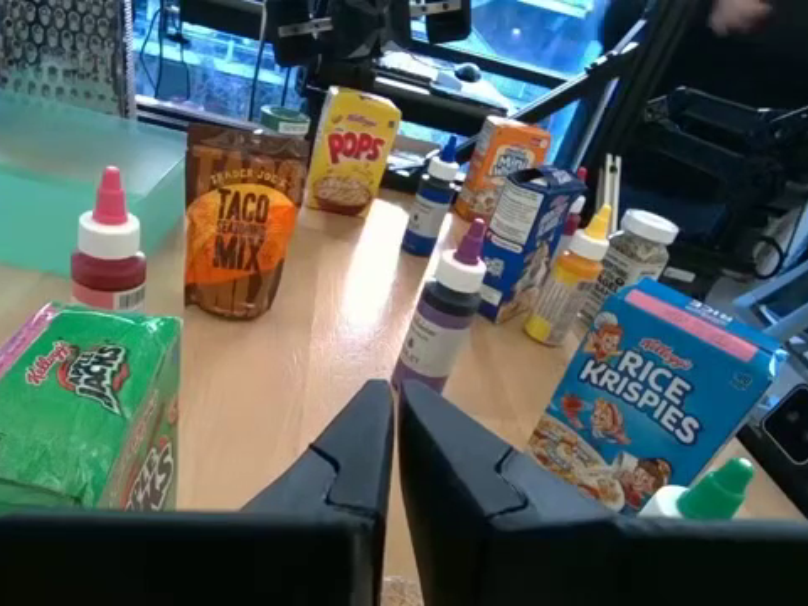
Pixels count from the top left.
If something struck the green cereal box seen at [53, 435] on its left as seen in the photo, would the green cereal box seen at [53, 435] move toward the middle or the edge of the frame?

the middle

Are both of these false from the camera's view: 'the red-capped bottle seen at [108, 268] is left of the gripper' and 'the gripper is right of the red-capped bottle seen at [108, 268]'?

no

